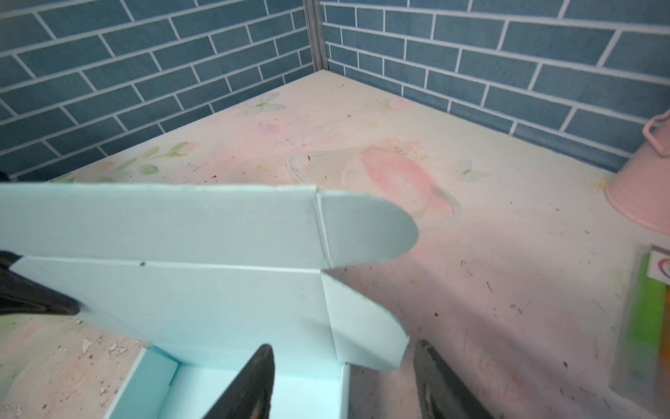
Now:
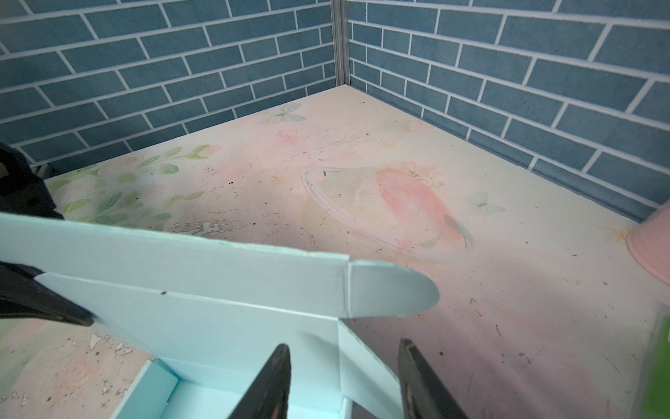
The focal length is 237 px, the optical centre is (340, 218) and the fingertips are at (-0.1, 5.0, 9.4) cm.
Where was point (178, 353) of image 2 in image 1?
[172, 337]
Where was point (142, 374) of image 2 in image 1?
[138, 367]
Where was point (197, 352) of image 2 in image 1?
[191, 335]
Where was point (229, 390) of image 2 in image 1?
[227, 369]
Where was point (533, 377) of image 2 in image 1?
[525, 325]
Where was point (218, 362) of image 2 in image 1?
[214, 343]
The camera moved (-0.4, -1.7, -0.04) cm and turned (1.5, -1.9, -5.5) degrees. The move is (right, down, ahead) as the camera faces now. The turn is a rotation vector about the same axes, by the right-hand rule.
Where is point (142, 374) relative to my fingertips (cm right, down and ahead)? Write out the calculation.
In image 1: (138, 367)
Lens distortion: small
Corrected for the turn = (138, 367) rotated by (-1.5, 1.9, 5.5) degrees = (135, 352)
Parallax in y = 352 - 374 = -22 px
Pixels from centre = 352 - 218 = 134 px
Depth = (focal length * move down - pixels from centre * move ahead) / parallax = (237 * (-1.7) - 134 * (-0.04)) / (-22) = (-402.9 - (-5.36)) / (-22) = -397.54 / (-22) = 18.1 cm
Right of the camera ≈ -15.3 cm
Down from the camera ≈ 11.1 cm
From the fingertips = (right, down, depth) - fingertips = (-15.3, 11.1, 18.1) - (-0.1, 5.0, 9.4) = (-15.2, 6.1, 8.7) cm
Between the fingers? no
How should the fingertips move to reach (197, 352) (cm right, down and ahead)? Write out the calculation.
In image 1: (191, 335)
Lens distortion: small
Corrected for the turn = (191, 335) rotated by (-1.5, 1.9, 5.5) degrees = (189, 326)
Parallax in y = 326 - 352 = -26 px
Pixels from centre = 326 - 218 = 108 px
Depth = (focal length * move down - pixels from centre * move ahead) / parallax = (237 * (-1.7) - 108 * (-0.04)) / (-26) = (-402.9 - (-4.32)) / (-26) = -398.58 / (-26) = 15.3 cm
Right of the camera ≈ -9.3 cm
Down from the camera ≈ 8.1 cm
From the fingertips = (right, down, depth) - fingertips = (-9.3, 8.1, 15.3) - (-0.1, 5.0, 9.4) = (-9.2, 3.1, 5.9) cm
Between the fingers? no
